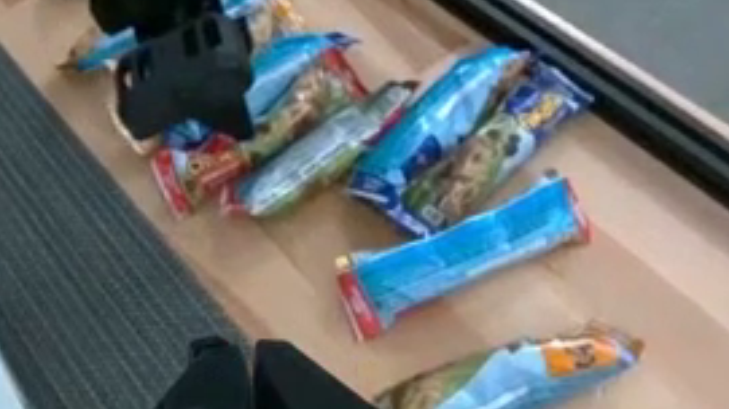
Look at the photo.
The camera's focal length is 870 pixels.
| the spot at pixel <544, 111> camera distance | 0.50 m |
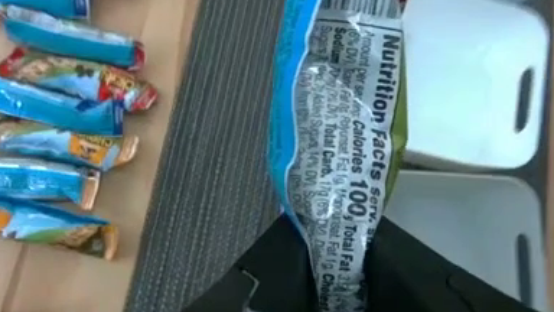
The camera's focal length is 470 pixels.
| the spot at pixel <514, 129> camera distance | 0.39 m |
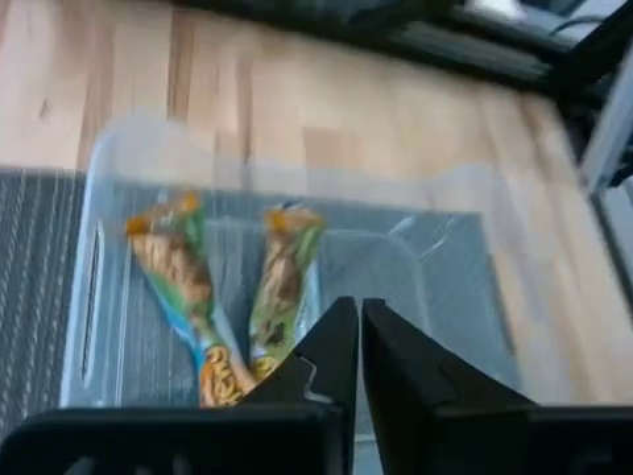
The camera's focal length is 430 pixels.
| the spot at pixel <420, 383> camera distance | 0.06 m |
